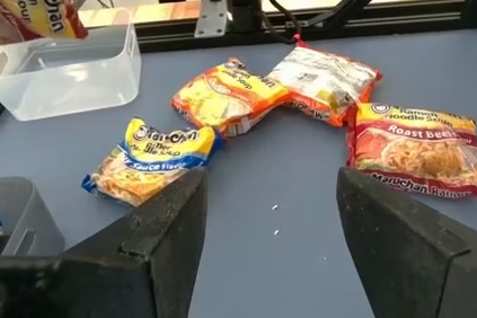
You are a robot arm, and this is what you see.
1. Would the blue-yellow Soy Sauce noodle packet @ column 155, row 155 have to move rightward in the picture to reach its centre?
yes
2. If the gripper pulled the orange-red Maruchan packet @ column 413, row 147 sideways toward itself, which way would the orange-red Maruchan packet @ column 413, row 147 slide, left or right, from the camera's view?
left
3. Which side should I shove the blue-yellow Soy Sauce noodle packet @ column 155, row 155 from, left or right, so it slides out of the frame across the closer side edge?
right
